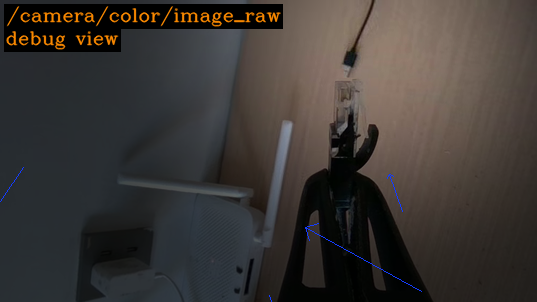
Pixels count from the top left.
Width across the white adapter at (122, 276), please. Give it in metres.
Somewhere near 0.045 m.
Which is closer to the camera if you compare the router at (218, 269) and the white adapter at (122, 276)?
The white adapter, I think.
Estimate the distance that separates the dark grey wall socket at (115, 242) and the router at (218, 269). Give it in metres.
The distance is about 0.160 m.
